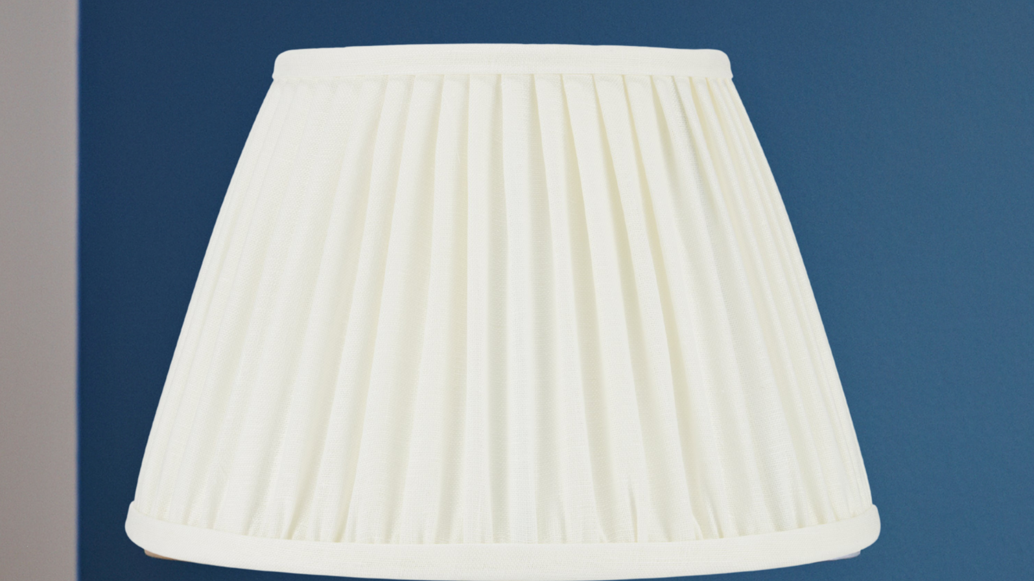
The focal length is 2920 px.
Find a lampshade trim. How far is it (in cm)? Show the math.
Location: (508, 557)
Edges: (139, 544), (878, 531)
Size in pixels = √((878 − 139)² + (544 − 531)²) = 739 px
Real size ≈ 40.0 cm
Distance = focal length × real size / size in pixels = 2920 × 40.0 / 739 = 158.1 cm
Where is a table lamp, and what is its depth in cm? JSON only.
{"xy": [498, 442], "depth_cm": 157.9}
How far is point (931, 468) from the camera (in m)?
2.347
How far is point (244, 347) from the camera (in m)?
1.627
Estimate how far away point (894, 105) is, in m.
2.351
